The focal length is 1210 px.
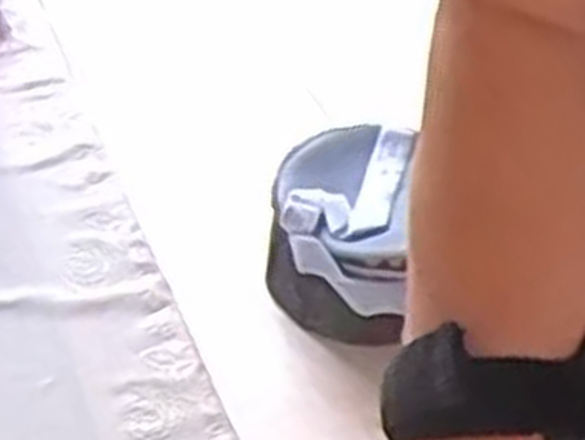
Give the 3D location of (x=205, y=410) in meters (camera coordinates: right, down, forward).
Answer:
(-0.043, 0.095, 0.600)

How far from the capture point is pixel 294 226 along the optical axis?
1333 millimetres

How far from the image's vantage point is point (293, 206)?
52.90 inches

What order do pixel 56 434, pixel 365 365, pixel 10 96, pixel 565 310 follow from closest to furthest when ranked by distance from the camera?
pixel 565 310
pixel 56 434
pixel 10 96
pixel 365 365

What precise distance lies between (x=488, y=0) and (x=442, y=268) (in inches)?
2.78

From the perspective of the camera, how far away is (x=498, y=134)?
329 mm

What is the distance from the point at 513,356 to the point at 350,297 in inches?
38.38

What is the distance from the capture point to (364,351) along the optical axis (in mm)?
1376

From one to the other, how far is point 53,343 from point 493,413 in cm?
36.0

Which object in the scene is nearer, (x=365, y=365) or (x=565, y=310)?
(x=565, y=310)

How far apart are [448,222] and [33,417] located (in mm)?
327

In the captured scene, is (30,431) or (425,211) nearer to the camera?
(425,211)

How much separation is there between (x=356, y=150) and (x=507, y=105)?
110.8 centimetres

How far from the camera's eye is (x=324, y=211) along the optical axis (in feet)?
4.423

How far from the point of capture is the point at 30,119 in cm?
79.2

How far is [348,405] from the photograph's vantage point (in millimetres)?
1314

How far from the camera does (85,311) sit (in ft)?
2.130

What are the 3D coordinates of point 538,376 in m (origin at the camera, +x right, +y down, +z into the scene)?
(0.064, 0.041, 0.320)

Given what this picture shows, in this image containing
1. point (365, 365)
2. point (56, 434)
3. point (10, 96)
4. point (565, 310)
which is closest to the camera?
point (565, 310)

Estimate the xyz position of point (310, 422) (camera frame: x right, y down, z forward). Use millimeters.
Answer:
(19, 216, 1291)

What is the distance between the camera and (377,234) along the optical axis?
1.324 m

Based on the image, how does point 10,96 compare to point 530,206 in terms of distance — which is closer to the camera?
point 530,206

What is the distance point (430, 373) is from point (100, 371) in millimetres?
328
